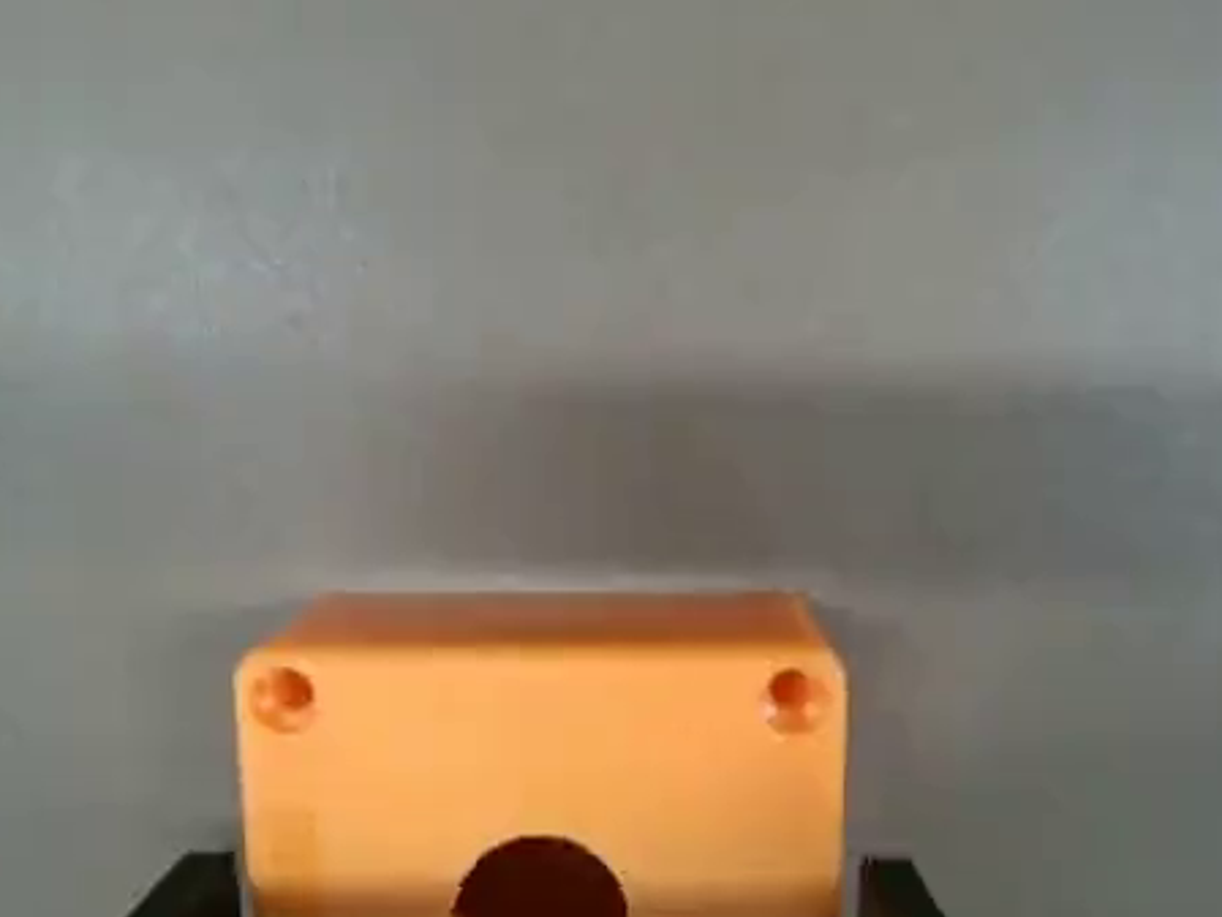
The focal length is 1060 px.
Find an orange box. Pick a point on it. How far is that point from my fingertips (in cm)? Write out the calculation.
Where the fingertips would meet: at (555, 874), depth ~ 15.6 cm
Orange box: at (542, 817), depth ~ 13.4 cm
Forward = object depth - fingertip depth = 13.4 - 15.6 = -2.2 cm
Right of the fingertips ~ 0.0 cm
Down from the fingertips ~ -1.5 cm
Straight-line distance = sqrt(forward**2 + right**2 + down**2) = sqrt((-2.2)**2 + 0.0**2 + (-1.5)**2) = 2.7 cm
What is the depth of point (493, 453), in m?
0.159
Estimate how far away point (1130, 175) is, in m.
0.154
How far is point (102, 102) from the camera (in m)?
0.151
